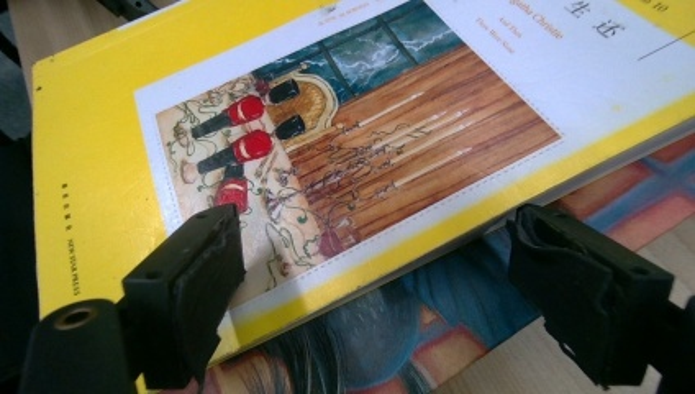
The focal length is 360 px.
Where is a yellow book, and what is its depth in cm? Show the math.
Position in the image: (377, 119)
Endpoints: (35, 180), (585, 180)
Size in the image = 585 - 35 = 550 px
Physical size ≈ 17.1 cm
Distance = focal length · physical size / size in the image = 360 · 17.1 / 550 = 11.2 cm
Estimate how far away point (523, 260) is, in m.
0.083
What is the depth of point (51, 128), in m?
0.135
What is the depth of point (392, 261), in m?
0.090
